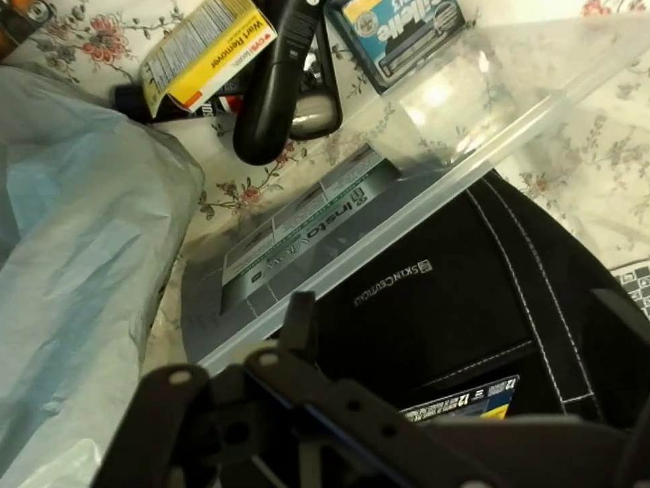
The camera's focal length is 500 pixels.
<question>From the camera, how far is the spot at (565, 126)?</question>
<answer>Around 52.4 centimetres.</answer>
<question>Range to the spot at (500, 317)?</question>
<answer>It's 39.9 centimetres away.</answer>
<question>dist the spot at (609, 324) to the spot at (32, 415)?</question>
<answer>26.9 centimetres</answer>
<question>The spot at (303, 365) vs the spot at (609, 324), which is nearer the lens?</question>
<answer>The spot at (303, 365), I think.</answer>
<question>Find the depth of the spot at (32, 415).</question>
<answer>I'd estimate 26.2 centimetres.</answer>
